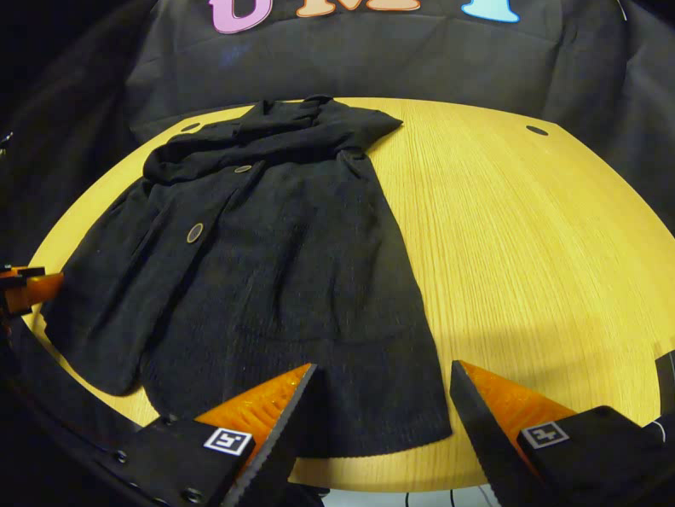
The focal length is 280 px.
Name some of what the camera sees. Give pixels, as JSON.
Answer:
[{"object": "black buttoned garment", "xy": [262, 259]}]

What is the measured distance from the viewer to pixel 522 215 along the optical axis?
269mm

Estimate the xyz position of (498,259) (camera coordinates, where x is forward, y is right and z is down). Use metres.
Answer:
(0.220, 0.142, 0.004)

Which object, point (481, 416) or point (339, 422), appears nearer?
point (481, 416)

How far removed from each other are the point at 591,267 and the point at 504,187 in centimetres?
16.6

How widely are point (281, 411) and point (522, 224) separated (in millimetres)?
300

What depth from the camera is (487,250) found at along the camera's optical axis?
0.229 meters

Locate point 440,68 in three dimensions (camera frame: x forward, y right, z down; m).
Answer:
(0.604, 0.263, -0.616)

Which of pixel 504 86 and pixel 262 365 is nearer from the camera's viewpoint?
pixel 262 365

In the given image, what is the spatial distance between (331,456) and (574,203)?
438 millimetres

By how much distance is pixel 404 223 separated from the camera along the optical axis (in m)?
0.263

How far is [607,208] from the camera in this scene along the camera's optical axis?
278 mm

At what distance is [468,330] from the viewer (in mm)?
174

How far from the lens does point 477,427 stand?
0.088 metres

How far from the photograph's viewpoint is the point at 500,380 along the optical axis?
0.345 feet

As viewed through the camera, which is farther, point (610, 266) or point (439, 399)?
point (610, 266)

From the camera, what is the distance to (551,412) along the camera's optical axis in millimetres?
67

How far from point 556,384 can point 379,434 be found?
131 mm
